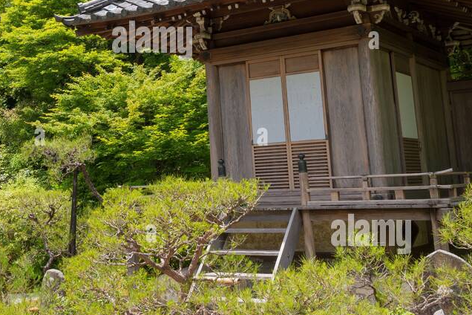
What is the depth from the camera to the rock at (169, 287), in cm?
532.4
